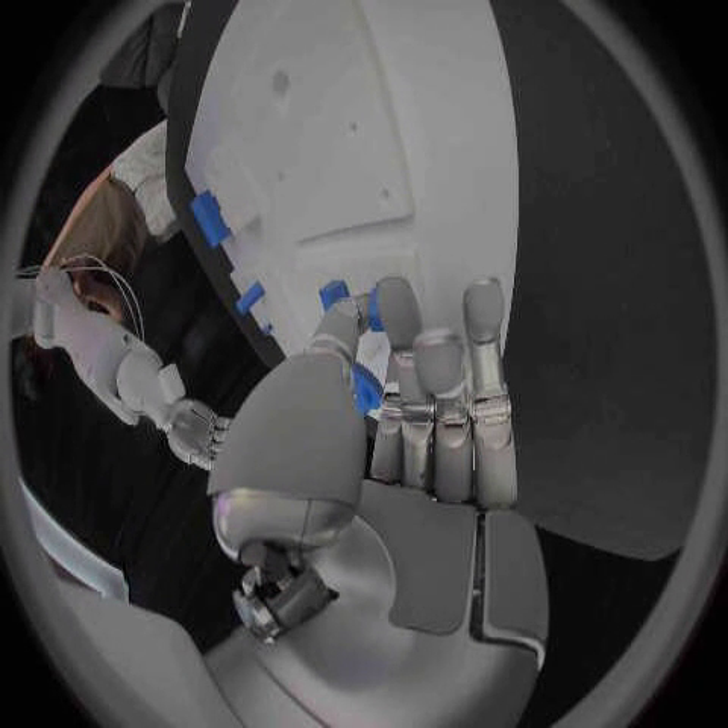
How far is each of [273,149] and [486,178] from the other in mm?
135

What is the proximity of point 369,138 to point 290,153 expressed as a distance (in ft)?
0.20

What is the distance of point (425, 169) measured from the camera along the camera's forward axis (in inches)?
3.11

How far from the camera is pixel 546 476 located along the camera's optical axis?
15.8cm

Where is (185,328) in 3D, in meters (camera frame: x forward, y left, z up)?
(0.699, 0.807, 0.130)

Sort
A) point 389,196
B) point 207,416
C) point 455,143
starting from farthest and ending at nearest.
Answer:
1. point 207,416
2. point 389,196
3. point 455,143

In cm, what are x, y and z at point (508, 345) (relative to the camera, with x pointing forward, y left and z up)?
(11.2, -8.7, 1.0)

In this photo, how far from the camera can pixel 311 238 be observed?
0.497 ft

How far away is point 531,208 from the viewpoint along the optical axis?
0.06 m

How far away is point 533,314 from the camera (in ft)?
0.29

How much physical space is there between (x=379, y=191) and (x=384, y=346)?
111 millimetres

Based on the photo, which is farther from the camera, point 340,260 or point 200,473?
point 200,473

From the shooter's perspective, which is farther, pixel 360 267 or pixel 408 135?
pixel 360 267

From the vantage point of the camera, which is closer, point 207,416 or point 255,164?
point 255,164

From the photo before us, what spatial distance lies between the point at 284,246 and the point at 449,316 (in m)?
0.16

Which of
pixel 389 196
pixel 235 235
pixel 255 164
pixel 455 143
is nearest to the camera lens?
pixel 455 143

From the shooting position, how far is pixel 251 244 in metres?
0.21

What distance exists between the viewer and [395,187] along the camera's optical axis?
0.09m

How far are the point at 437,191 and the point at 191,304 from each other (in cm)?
100.6

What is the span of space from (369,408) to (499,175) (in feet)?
0.72

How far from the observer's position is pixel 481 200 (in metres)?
0.07

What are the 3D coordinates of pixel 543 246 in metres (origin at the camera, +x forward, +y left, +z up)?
(0.068, -0.079, 0.043)

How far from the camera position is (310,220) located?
0.13 meters
